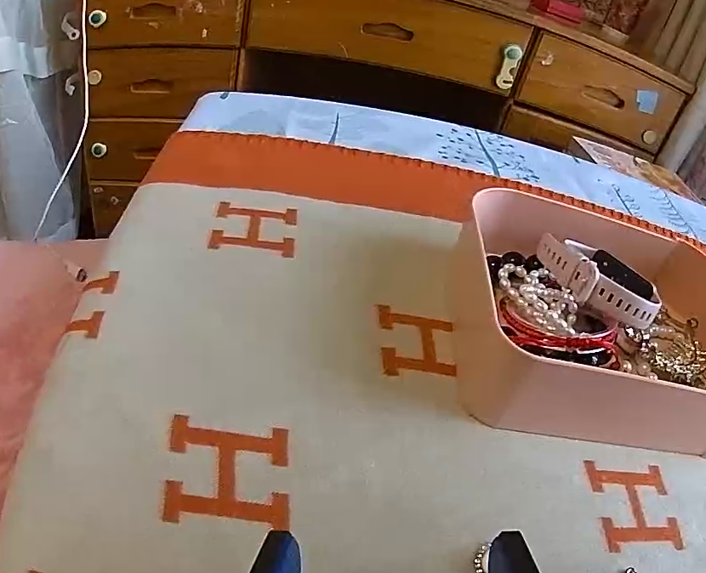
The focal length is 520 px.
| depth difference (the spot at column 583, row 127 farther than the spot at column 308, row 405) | 731 mm |
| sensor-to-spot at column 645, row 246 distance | 289 mm |
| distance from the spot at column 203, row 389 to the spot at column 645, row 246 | 264 mm |
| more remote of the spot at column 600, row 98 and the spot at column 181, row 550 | the spot at column 600, row 98 |
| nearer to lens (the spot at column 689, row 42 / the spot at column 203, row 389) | the spot at column 203, row 389 |
